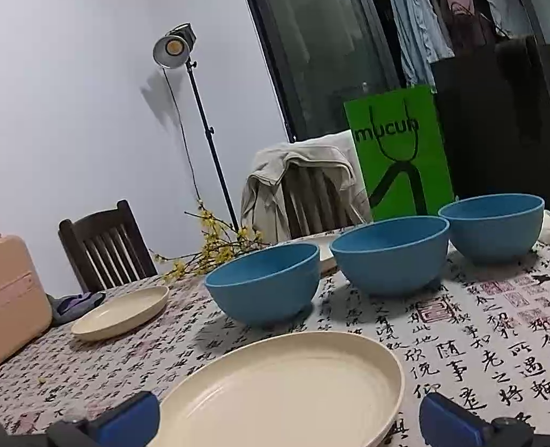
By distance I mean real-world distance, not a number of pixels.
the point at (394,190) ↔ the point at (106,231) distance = 104.9 centimeters.
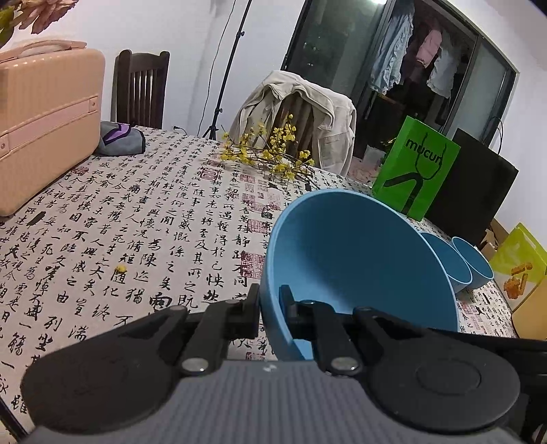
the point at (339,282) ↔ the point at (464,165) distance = 74.3 centimeters.
